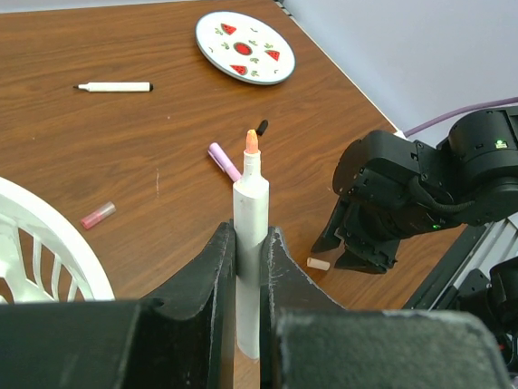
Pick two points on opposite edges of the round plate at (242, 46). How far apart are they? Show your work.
Real size ~ 20.3 cm
Edge pixels: (197, 24), (291, 71)
Size in the image = sqrt((291 - 197)**2 + (71 - 24)**2) = 105 px
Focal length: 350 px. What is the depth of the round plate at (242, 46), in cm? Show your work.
Depth = focal length * real size / size in the image = 350 * 20.3 / 105 = 67.7 cm
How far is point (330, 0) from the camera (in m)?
0.85
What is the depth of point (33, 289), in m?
0.33
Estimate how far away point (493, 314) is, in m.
0.47
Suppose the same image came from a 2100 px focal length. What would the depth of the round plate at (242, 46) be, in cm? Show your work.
Depth = focal length * real size / size in the image = 2100 * 20.3 / 105 = 406.0 cm
